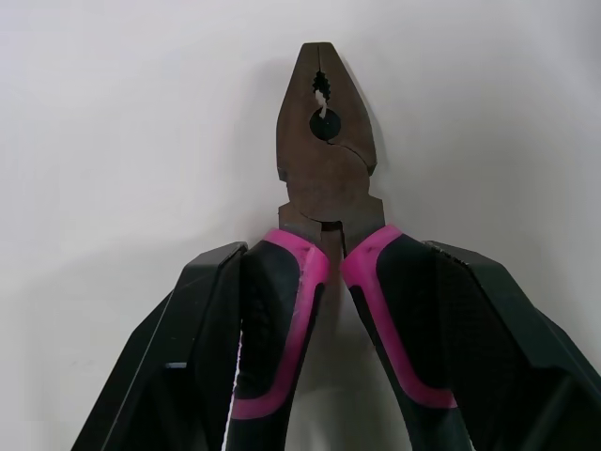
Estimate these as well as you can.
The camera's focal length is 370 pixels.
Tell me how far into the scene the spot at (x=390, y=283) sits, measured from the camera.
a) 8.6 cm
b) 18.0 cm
a) 8.6 cm
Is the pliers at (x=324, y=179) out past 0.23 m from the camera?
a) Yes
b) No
b) No
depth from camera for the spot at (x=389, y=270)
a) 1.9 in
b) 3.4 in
b) 3.4 in
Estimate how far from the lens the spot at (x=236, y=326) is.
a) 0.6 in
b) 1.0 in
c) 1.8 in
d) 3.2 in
d) 3.2 in
